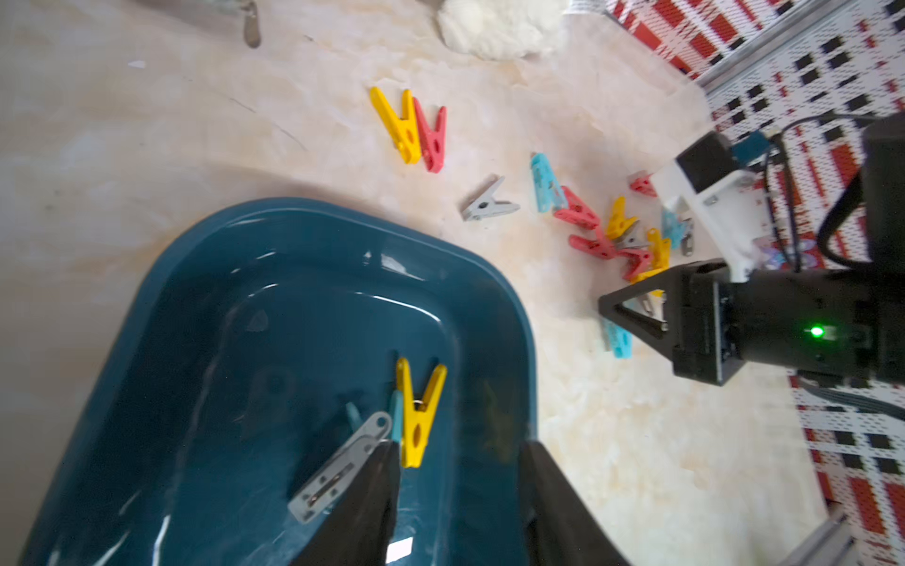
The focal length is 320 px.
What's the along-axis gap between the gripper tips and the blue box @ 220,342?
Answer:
2.4 inches
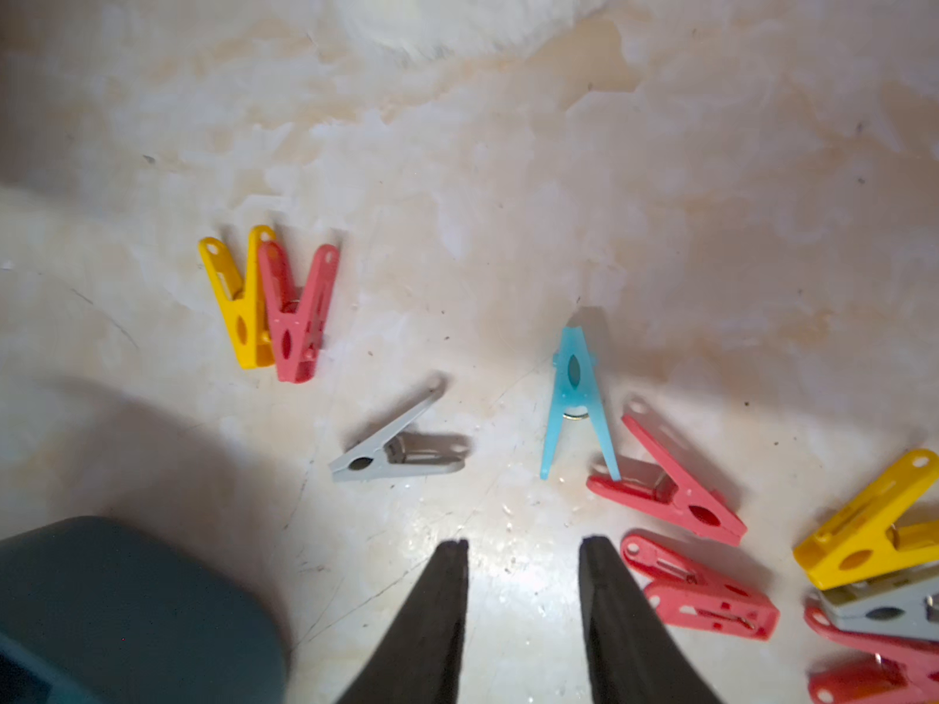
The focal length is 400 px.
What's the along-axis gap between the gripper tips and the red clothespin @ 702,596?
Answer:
0.9 inches
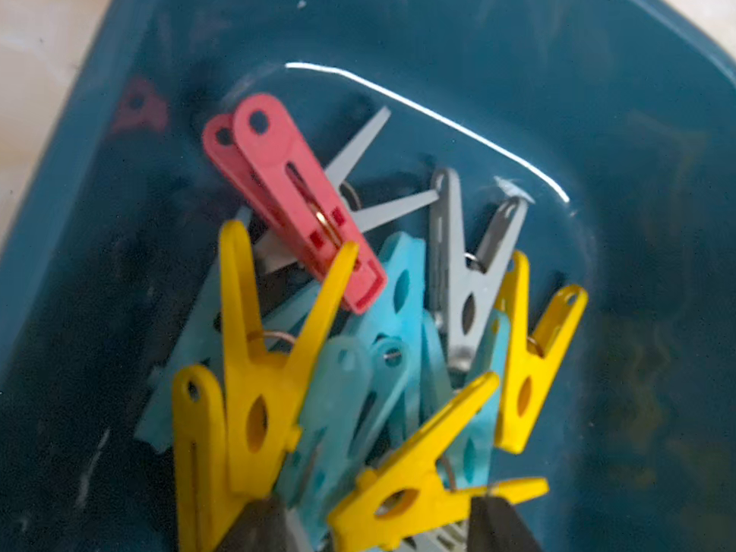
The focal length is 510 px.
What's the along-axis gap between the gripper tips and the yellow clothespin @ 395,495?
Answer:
0.8 inches
